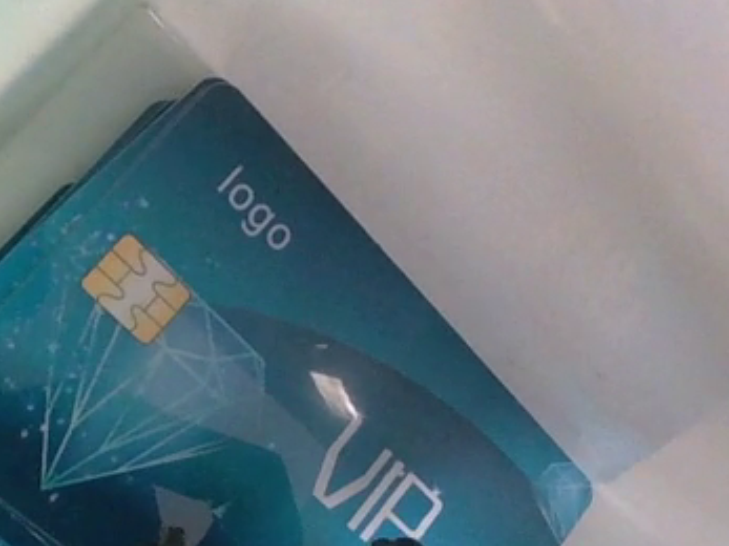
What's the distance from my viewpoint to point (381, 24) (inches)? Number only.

4.5

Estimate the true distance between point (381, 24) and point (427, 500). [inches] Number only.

2.5

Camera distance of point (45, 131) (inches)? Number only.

4.0

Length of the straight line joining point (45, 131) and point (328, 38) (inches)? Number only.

1.6

